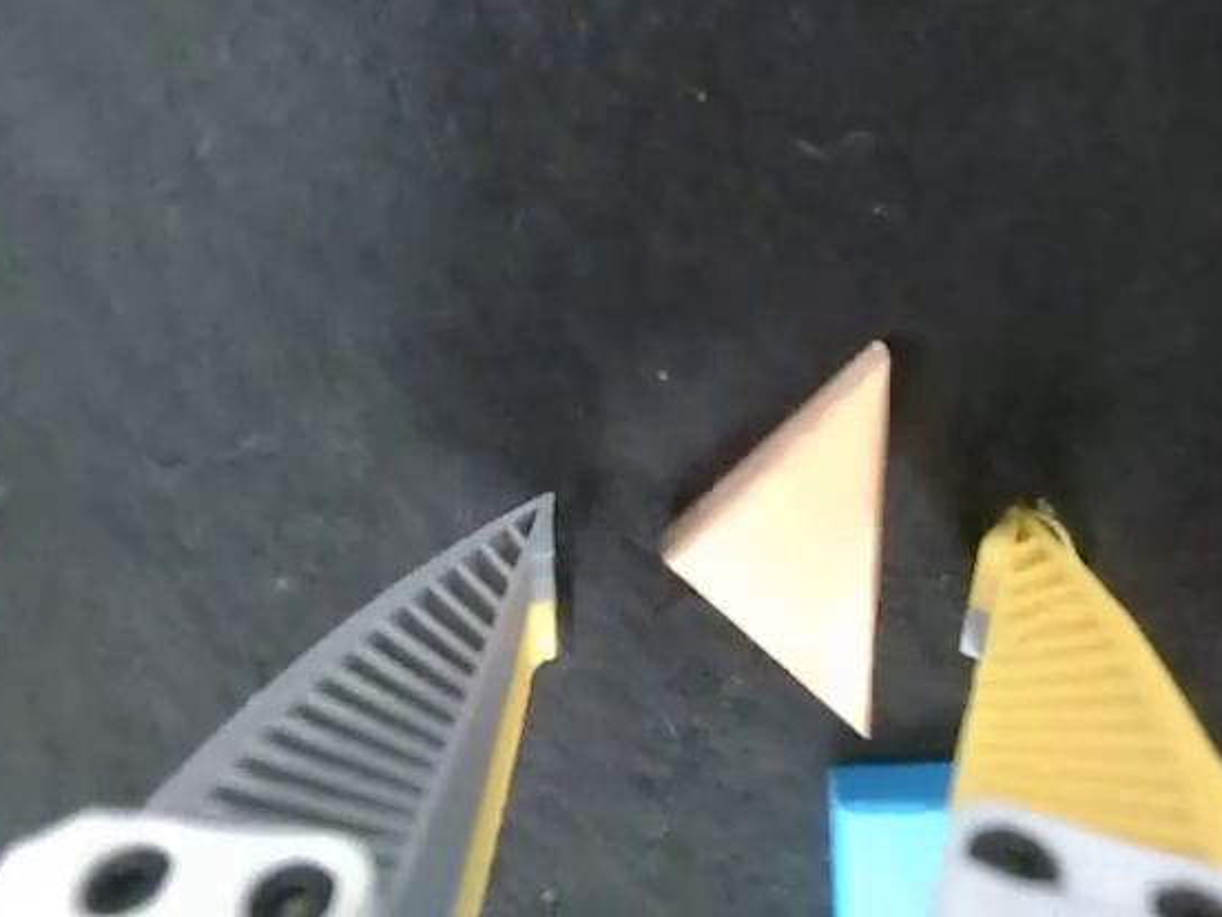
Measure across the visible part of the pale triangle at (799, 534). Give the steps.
Physical span: about 2.6 cm
Edge pixels: (668, 527), (880, 539)
Span in the image = sqrt((880 - 668)^2 + (539 - 527)^2) = 212 px
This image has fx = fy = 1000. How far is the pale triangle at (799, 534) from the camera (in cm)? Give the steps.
Distance from the camera = focal length * physical span / span in the image = 1000 * 2.6 / 212 = 12.3 cm
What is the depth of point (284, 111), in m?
0.119
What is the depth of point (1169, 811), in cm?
7.7
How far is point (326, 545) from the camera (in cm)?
13.8
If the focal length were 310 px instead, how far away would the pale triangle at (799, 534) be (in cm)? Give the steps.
Distance from the camera = focal length * physical span / span in the image = 310 * 2.6 / 212 = 3.8 cm
